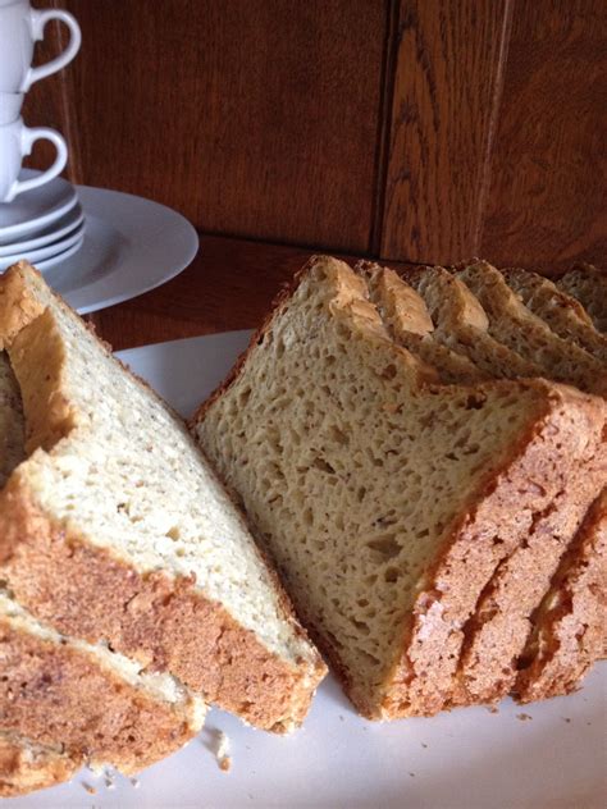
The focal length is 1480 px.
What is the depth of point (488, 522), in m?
0.636
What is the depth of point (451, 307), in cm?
73.1
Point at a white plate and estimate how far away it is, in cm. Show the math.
Location: (122, 250)
Edges: (53, 287), (183, 218)
Size in the image = √((183 - 53)² + (287 - 218)²) = 147 px
Physical size ≈ 8.8 cm
Distance = focal length · physical size / size in the image = 1480 · 8.8 / 147 = 88.6 cm
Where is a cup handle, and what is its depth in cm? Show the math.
Location: (40, 33)
Edges: (26, 91), (63, 12)
Size in the image = √((63 - 26)² + (91 - 12)²) = 87 px
Physical size ≈ 5.1 cm
Distance = focal length · physical size / size in the image = 1480 · 5.1 / 87 = 86.8 cm
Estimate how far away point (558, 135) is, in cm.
99.6
